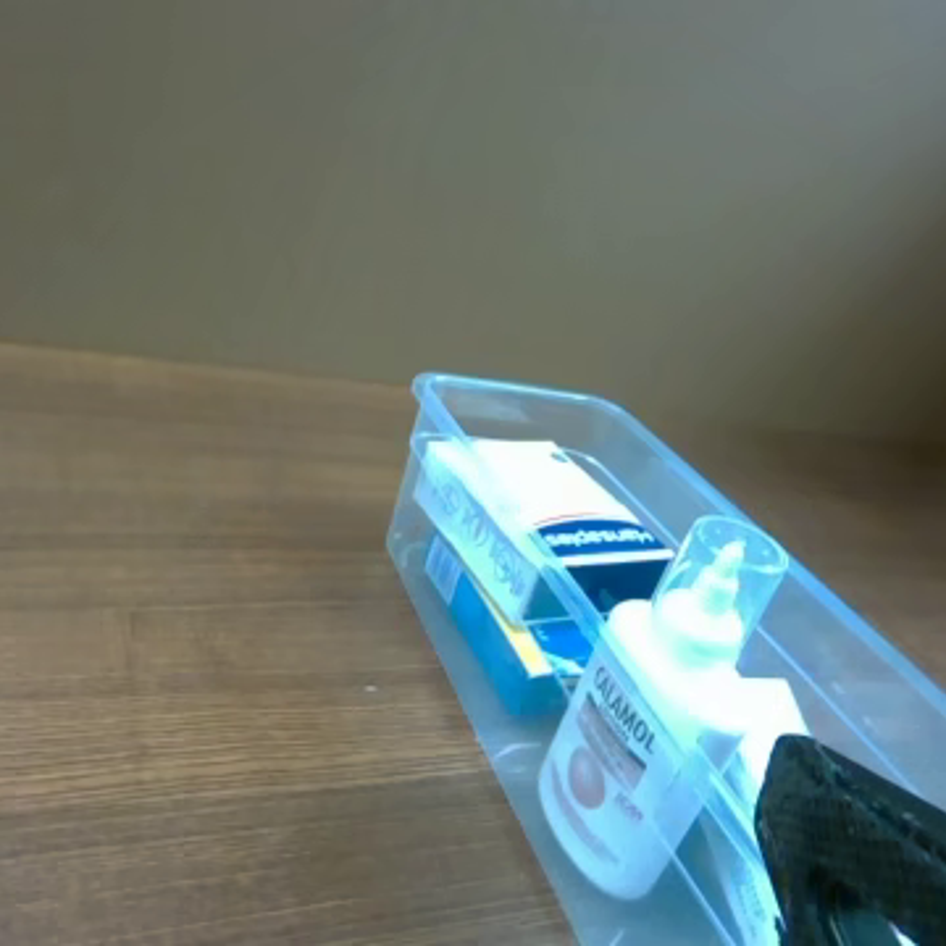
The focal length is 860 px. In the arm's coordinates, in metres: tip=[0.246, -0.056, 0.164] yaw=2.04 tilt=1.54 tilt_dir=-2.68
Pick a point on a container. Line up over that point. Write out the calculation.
Container: at (511, 395)
Spot straight below the gripper: below the picture
Error right in the picture ≈ 0.107 m
Error up in the picture ≈ 0.352 m
Picture right, in the arm's axes = (cos(yaw), sin(yaw)) = (cos(2.04), sin(2.04)) = (-0.452, 0.892)
Picture up, in the arm's axes = (-sin(yaw), cos(yaw)) = (-0.892, -0.452)
Move = error right × picture right + error up × picture up = 0.107 × (-0.452, 0.892) + 0.352 × (-0.892, -0.452) = (-0.362, -0.064) m
New position = tip + move = (0.246, -0.056) + (-0.362, -0.064) = (-0.116, -0.120) m
Length of the move = √((-0.362)² + (-0.064)²) = 0.368 m
Lined up already (within 0.02 m)? 0.368 ≥ 0.02, so no
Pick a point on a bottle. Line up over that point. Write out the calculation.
Bottle: at (629, 750)
Spot straight below the gripper: below the picture
Error right in the picture ≈ 0.121 m
Error up in the picture ≈ 0.133 m
Picture right, in the arm's axes = (cos(yaw), sin(yaw)) = (cos(2.04), sin(2.04)) = (-0.452, 0.892)
Picture up, in the arm's axes = (-sin(yaw), cos(yaw)) = (-0.892, -0.452)
Move = error right × picture right + error up × picture up = 0.121 × (-0.452, 0.892) + 0.133 × (-0.892, -0.452) = (-0.173, 0.048) m
New position = tip + move = (0.246, -0.056) + (-0.173, 0.048) = (0.073, -0.008) m
Length of the move = √((-0.173)² + 0.048²) = 0.180 m
Lined up already (within 0.02 m)? 0.180 ≥ 0.02, so no
